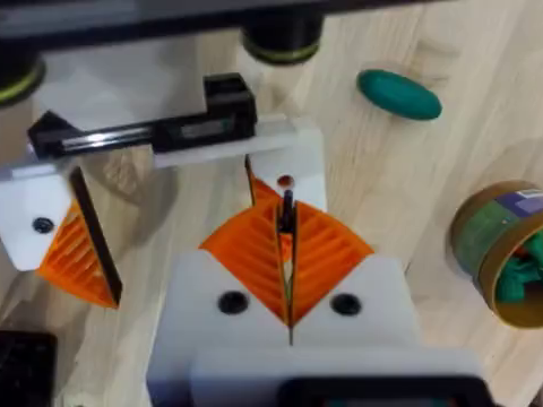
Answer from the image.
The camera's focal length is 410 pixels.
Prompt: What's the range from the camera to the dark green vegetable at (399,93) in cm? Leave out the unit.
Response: 37.8

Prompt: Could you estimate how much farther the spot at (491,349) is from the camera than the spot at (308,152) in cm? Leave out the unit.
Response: 36.7

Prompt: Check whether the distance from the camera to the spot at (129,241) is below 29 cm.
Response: no

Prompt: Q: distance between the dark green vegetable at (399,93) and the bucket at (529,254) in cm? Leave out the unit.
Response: 23.2

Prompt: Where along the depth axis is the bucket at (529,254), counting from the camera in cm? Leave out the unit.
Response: 43.9

